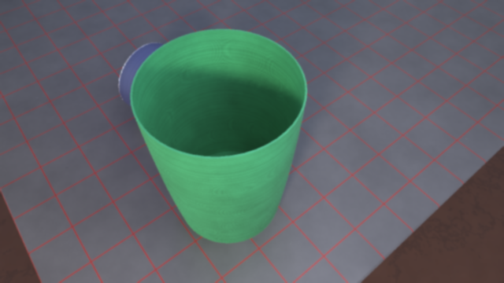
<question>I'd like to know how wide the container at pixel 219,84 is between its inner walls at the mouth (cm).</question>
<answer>12.1</answer>
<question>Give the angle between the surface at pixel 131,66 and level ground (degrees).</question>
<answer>30</answer>
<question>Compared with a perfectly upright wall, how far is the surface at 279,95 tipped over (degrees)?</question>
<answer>2</answer>
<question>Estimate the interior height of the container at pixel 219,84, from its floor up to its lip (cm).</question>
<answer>16.6</answer>
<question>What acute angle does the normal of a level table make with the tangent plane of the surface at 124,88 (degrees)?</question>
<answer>22</answer>
